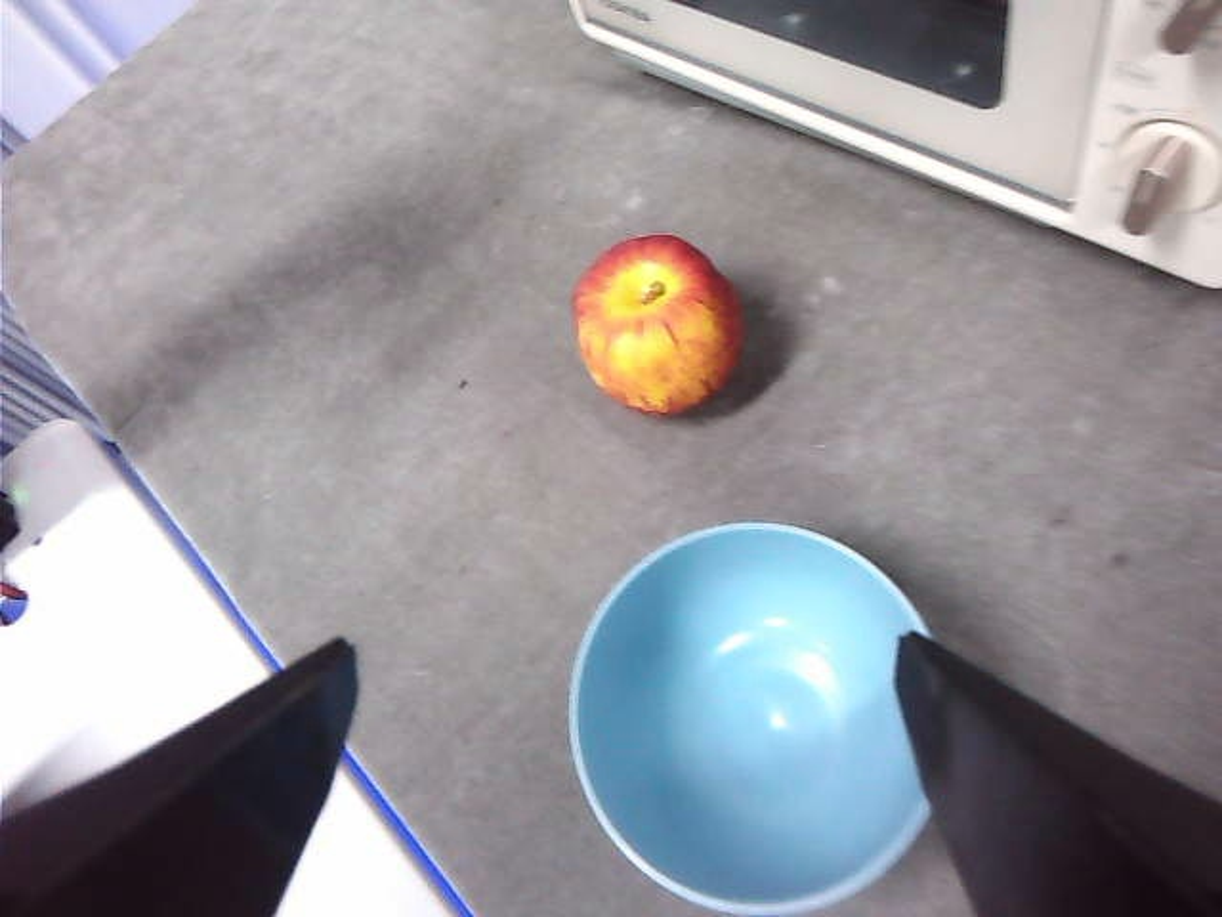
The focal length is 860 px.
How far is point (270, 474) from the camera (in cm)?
45.0
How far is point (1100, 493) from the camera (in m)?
0.328
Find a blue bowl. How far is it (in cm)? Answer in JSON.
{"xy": [745, 753], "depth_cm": 31.2}
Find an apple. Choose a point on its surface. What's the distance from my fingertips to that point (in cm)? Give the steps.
Where the fingertips would meet: at (633, 662), depth ≈ 12.3 cm
Apple: at (655, 310), depth ≈ 35.2 cm
Ahead = object depth − fingertip depth = 35.2 − 12.3 = 22.9 cm
Right of the fingertips ≈ 1.1 cm
Down from the fingertips ≈ -8.9 cm
Total distance = √(ahead² + right² + down²) = √(22.9² + 1.1² + (-8.9)²) = 24.6 cm
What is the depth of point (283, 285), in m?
0.516
